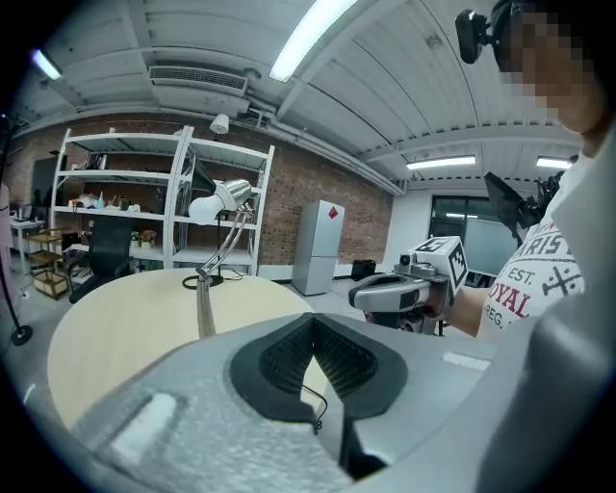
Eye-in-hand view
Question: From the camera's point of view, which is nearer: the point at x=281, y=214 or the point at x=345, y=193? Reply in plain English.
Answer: The point at x=281, y=214, it seems.

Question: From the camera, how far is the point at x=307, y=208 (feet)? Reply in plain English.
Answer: The camera is 7.4 ft from the point at x=307, y=208.

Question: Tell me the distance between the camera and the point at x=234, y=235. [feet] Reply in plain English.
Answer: Estimated at 6.5 ft.

